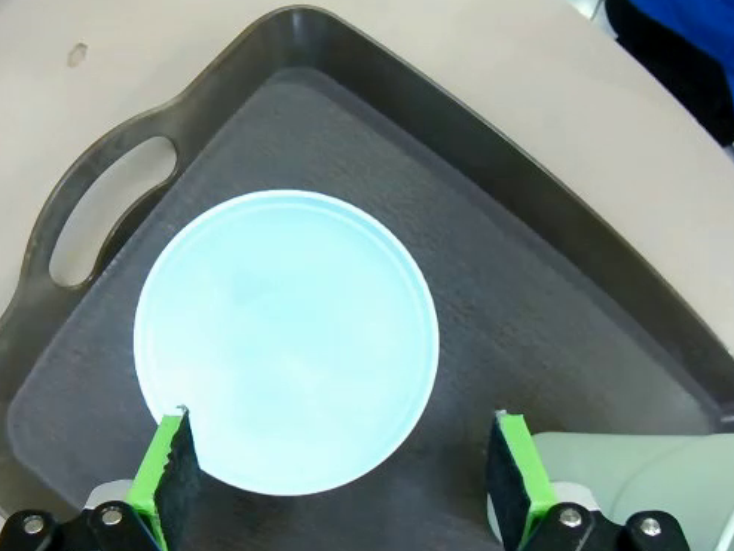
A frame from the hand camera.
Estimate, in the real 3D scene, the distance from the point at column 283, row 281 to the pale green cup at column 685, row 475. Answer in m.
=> 0.151 m
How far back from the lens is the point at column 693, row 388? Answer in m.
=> 0.285 m
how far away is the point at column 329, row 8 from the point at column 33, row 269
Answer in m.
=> 0.212 m
